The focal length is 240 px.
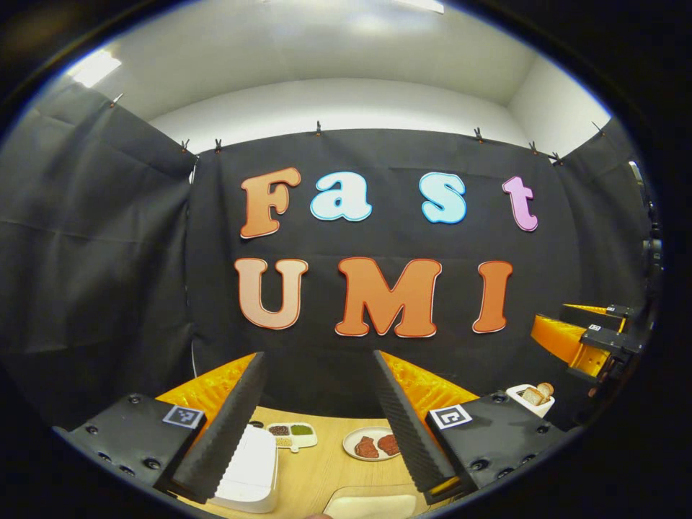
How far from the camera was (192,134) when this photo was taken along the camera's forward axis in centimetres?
127.8

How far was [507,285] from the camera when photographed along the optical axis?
682 millimetres

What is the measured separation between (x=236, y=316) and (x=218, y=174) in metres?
0.79

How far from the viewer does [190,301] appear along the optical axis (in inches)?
35.91

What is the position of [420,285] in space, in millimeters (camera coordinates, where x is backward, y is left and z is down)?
(-731, -248, 94)

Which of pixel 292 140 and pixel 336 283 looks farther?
pixel 292 140

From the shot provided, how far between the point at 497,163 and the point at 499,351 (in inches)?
34.80

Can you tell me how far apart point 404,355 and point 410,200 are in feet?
2.01

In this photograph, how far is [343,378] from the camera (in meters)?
0.73

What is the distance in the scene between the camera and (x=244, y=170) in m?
0.94

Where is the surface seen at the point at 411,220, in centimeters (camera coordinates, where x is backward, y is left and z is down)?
(-77.9, -23.4, -15.3)

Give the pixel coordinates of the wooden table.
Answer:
[324,468]

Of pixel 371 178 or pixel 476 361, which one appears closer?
pixel 476 361

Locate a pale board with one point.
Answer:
[371, 502]

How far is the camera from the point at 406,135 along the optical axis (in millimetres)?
866

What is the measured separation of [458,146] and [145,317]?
1.58m

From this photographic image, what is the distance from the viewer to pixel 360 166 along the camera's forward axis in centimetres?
85.3

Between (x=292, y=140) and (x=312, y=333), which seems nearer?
(x=312, y=333)

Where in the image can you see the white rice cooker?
(249, 468)

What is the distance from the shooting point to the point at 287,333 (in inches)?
31.02
